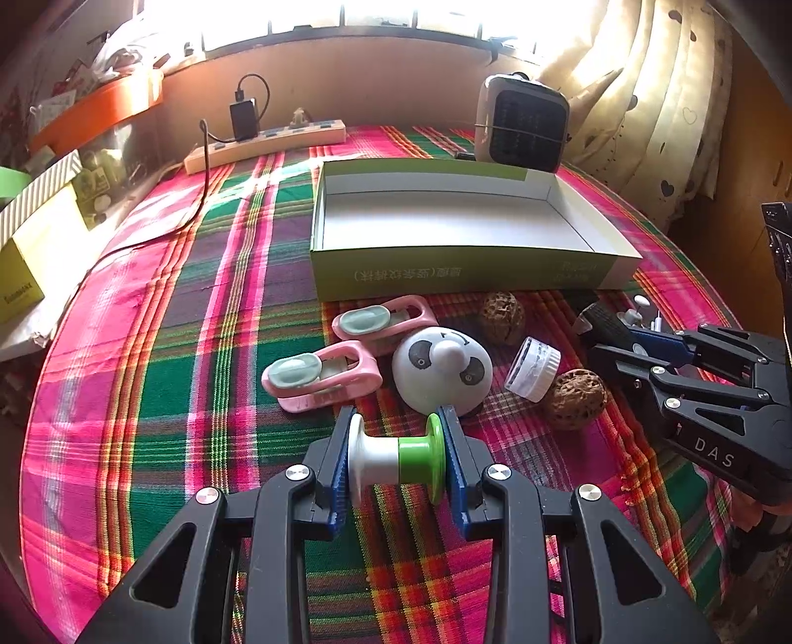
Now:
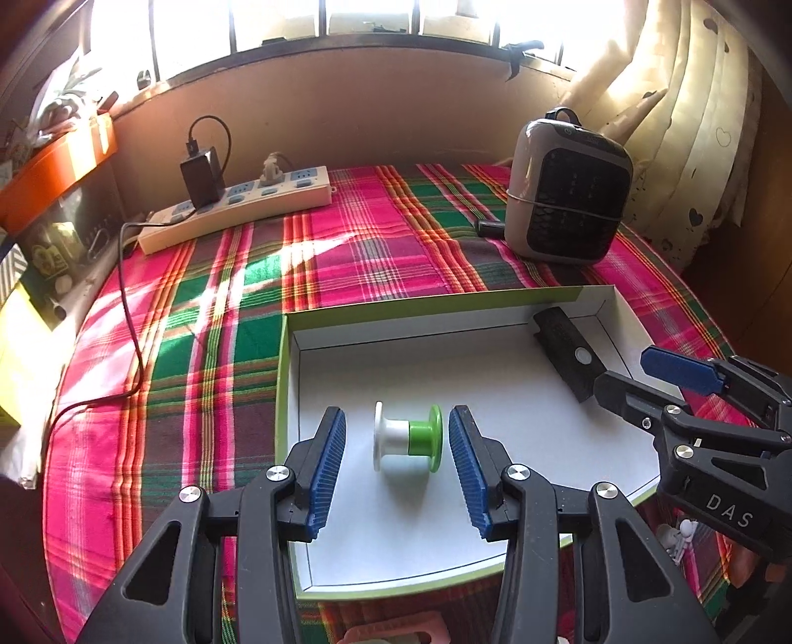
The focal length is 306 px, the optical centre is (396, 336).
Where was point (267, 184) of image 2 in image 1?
[295, 127]
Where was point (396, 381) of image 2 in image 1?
[394, 207]
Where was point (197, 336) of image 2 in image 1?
[244, 198]
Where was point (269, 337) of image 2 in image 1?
[303, 193]
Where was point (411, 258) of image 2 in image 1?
hidden
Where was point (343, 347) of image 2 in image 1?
[357, 194]
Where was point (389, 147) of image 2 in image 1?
[390, 114]
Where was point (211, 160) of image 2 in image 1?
[255, 105]
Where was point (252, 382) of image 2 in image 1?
[289, 210]
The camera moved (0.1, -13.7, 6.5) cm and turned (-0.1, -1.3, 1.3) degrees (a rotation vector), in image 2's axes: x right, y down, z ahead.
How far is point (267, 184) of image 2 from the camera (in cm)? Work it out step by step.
Match in image 1: (295, 127)
Lens distortion: too large to triangulate
Estimated depth ≈ 30.9 cm
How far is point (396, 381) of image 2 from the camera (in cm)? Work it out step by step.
Match in image 1: (394, 207)
Lens distortion: too large to triangulate
Estimated depth ≈ 18.0 cm
